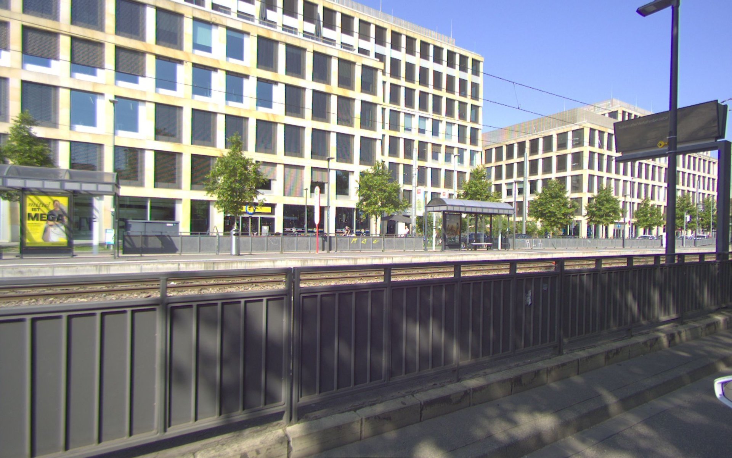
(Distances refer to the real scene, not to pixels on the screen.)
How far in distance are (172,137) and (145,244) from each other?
1986 centimetres

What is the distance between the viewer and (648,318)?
491cm

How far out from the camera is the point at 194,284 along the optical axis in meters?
9.73

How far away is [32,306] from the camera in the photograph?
680cm

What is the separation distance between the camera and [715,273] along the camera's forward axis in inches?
241

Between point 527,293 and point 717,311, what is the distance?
4671 mm

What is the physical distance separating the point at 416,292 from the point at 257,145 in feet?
104

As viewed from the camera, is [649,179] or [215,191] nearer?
[215,191]

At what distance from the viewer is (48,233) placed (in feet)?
43.4

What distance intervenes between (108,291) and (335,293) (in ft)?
19.6

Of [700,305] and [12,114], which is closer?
[700,305]

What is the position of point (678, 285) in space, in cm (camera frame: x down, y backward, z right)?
(74, -534, 440)

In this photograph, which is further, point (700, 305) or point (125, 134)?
point (125, 134)

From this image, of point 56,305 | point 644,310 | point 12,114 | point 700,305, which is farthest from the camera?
point 12,114

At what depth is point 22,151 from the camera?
21.0m

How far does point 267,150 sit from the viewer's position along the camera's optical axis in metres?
35.5

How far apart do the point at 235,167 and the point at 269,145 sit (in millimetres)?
9339

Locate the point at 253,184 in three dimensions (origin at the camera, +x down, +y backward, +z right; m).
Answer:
(-3.66, -30.10, -9.27)

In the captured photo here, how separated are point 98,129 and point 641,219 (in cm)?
7166

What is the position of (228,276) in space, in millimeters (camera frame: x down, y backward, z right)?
(1329, -11570, -4328)

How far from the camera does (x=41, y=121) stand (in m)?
27.1

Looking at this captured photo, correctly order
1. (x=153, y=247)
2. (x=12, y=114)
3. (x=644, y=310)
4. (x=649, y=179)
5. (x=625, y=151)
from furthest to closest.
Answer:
(x=649, y=179) > (x=12, y=114) > (x=153, y=247) > (x=625, y=151) > (x=644, y=310)

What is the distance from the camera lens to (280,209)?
36.0 metres
